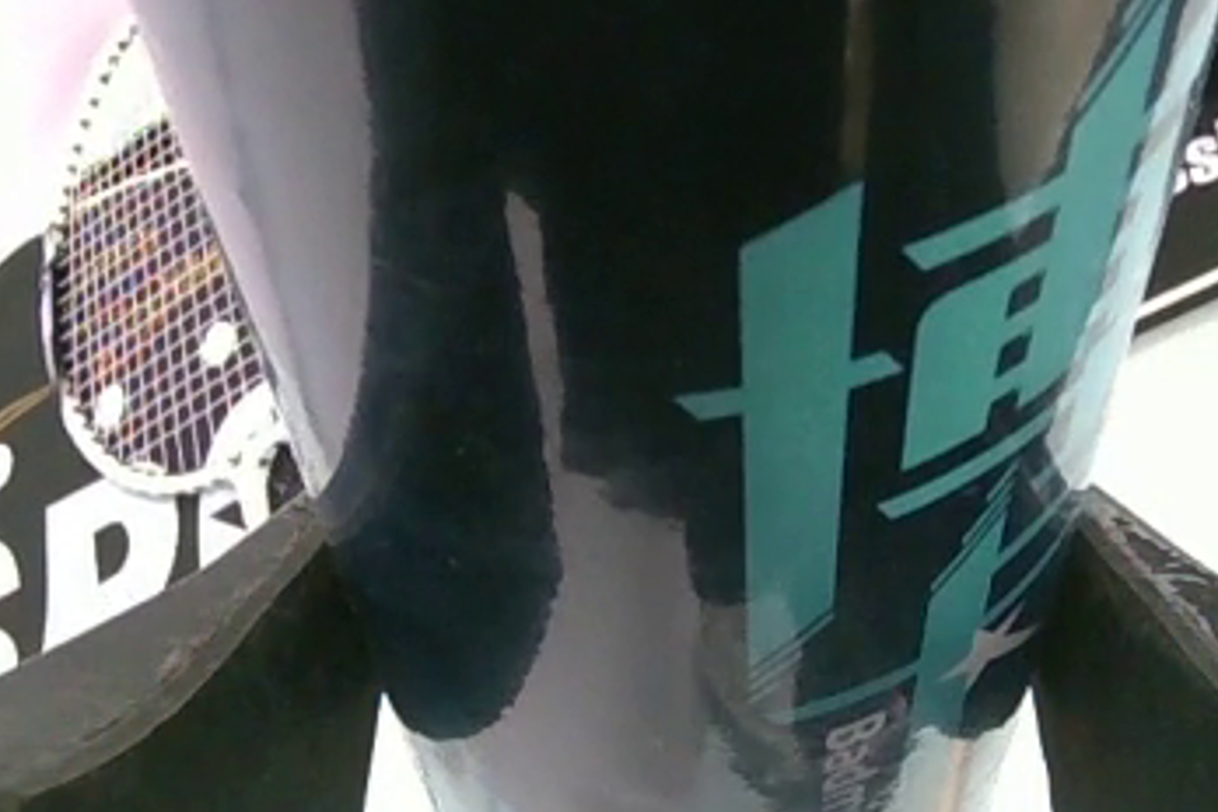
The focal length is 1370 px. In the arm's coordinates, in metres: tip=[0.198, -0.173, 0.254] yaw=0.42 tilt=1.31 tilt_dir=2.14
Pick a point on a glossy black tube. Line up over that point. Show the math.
Glossy black tube: pixel (659, 8)
Going straight down, the gripper lands at: (1176, 718)
Gap right in the image ~ 0.043 m (as if seen from straight overhead; perspective puts the point's pixel left of the landing spot)
Gap up in the image ~ -0.003 m
Image right, in the arm's axes = (cos(yaw), sin(yaw)) = (cos(0.42), sin(0.42)) = (0.913, 0.408)
Image up, in the arm's axes = (-sin(yaw), cos(yaw)) = (-0.408, 0.913)
Move = gap right * image right + gap up * image up = 0.043 * (0.913, 0.408) + (-0.003) * (-0.408, 0.913) = (0.040, 0.015) m
New position = tip + move = (0.198, -0.173) + (0.040, 0.015) = (0.238, -0.158) m
Distance to move = sqrt(0.040**2 + 0.015**2) = 0.043 m
Lined up before the move (within 0.02 m)? 0.043 >= 0.02, so no
